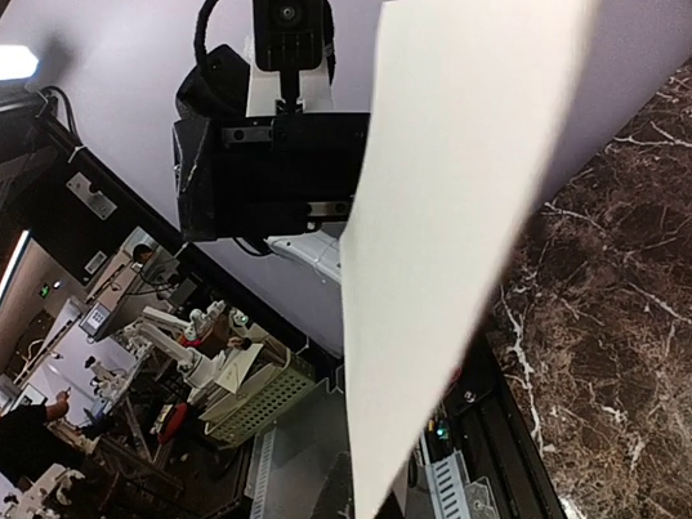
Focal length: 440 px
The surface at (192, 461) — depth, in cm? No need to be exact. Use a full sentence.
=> The distance between the lens and the surface at (192, 461) is 316 cm.
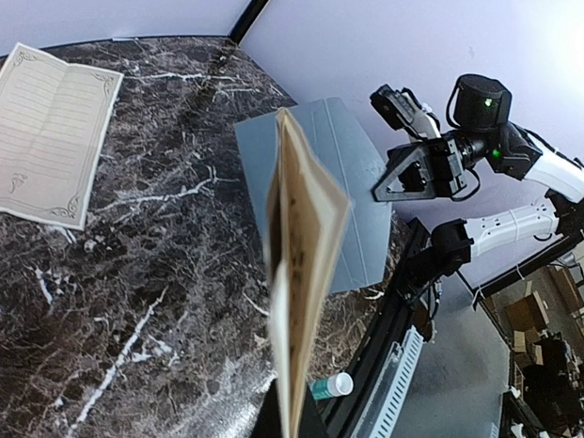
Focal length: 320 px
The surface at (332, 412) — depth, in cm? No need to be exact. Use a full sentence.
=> The distance between the lens and the surface at (332, 412) is 37 cm.
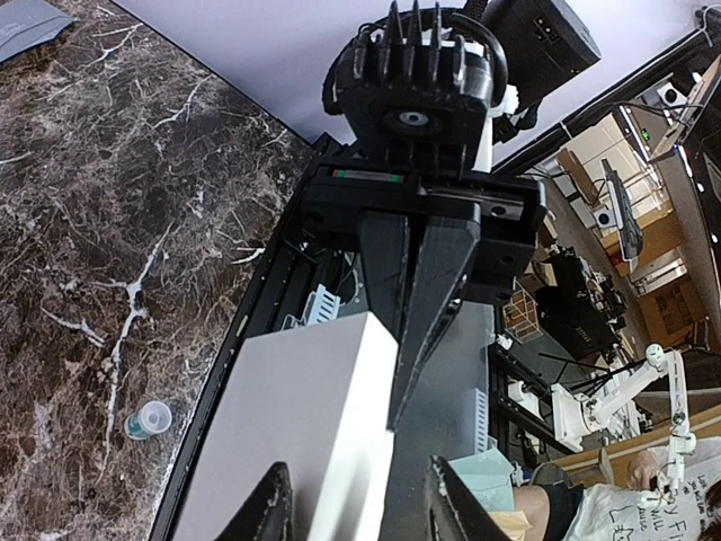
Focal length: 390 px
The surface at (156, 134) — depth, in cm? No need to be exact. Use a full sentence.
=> The distance between the lens and the surface at (156, 134) is 45 cm.
